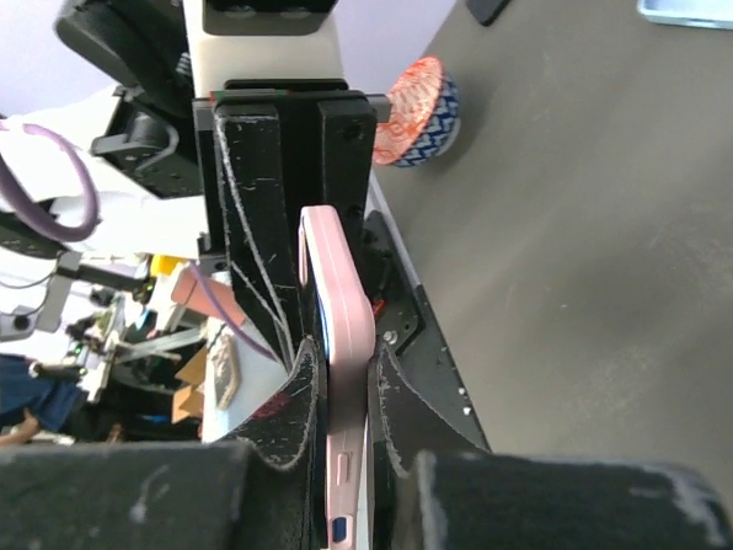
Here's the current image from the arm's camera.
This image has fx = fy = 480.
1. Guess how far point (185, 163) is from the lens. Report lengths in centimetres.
Roughly 29 centimetres
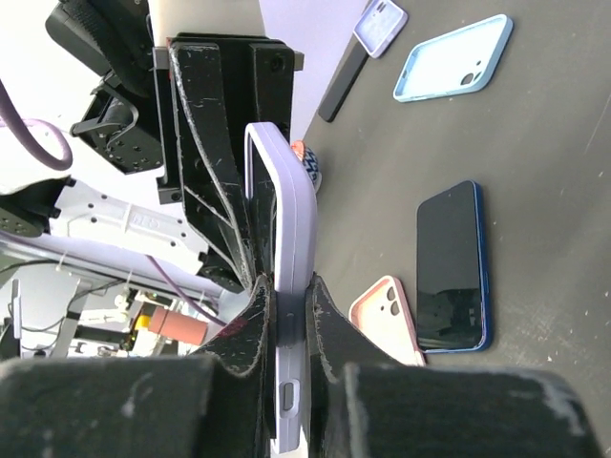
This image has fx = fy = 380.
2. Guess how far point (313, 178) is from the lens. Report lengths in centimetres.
Roughly 61 centimetres
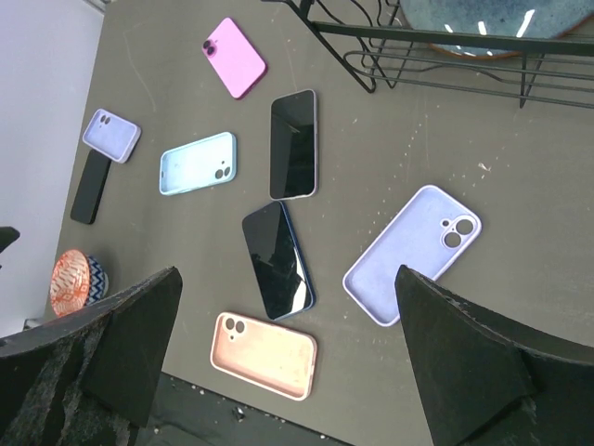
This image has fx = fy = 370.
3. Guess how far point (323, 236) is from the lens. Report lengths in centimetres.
Roughly 45 centimetres
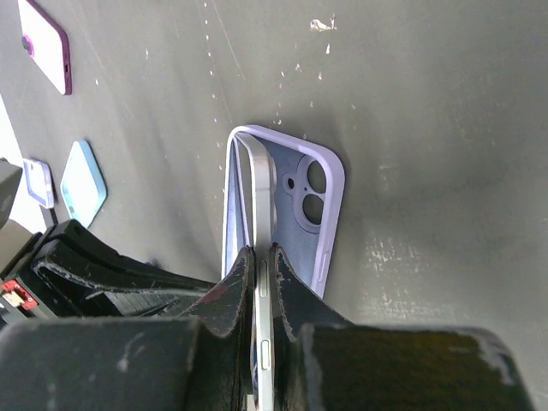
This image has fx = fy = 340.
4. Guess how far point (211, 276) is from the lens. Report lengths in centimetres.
Roughly 26 centimetres
